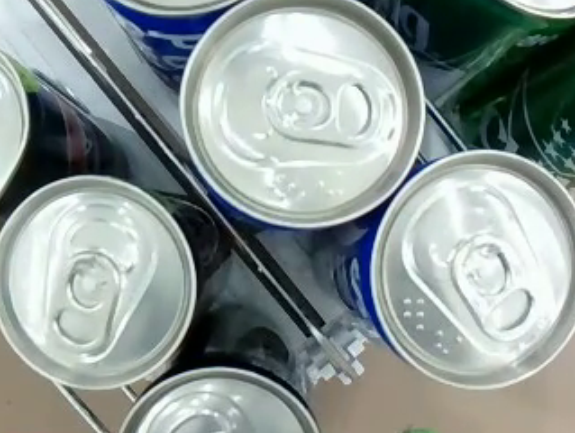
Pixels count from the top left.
Camera-wise, point 505,331 or point 530,101, which is closer?
[A] point 505,331
[B] point 530,101
Answer: [A] point 505,331
Camera-wise, point 179,58 or point 191,13, which is closer?
[A] point 179,58
[B] point 191,13
Answer: [B] point 191,13
What's the distance from my viewpoint to point 310,121?
[A] 136 millimeters
[B] 42 millimeters
[C] 23 millimeters
[D] 75 millimeters
Answer: [A] 136 millimeters
How far are point 276,388 and point 310,121 from each other?
[A] 139 millimeters
[B] 93 millimeters
[C] 207 millimeters
[D] 62 millimeters
Answer: [D] 62 millimeters
How far back from the lens is point 276,388?
[A] 43 millimeters
[B] 80 millimeters
[C] 150 millimeters
Answer: [C] 150 millimeters
